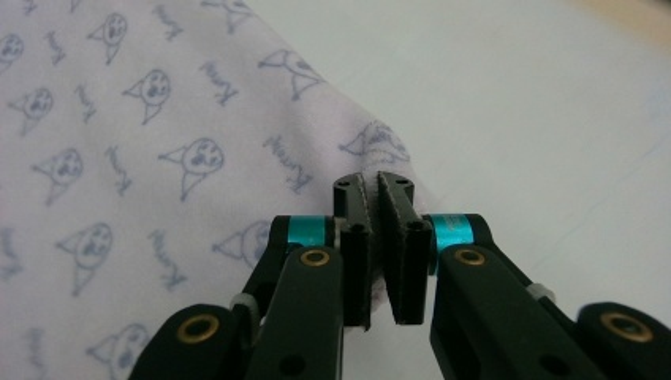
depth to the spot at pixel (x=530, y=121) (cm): 18.3
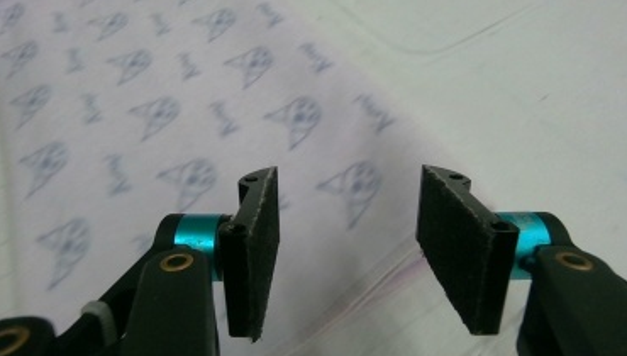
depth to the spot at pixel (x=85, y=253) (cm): 17.3
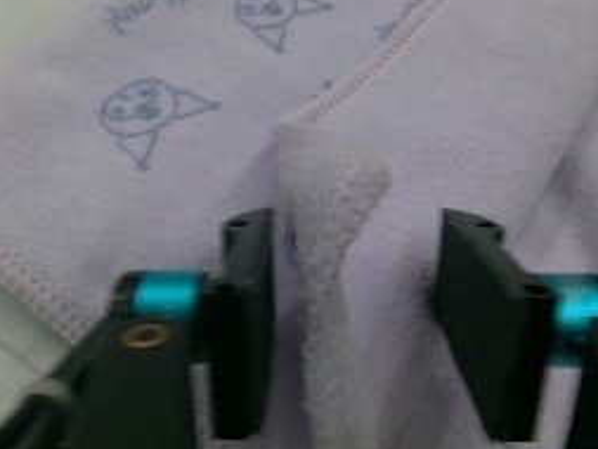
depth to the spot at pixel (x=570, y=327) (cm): 7.1
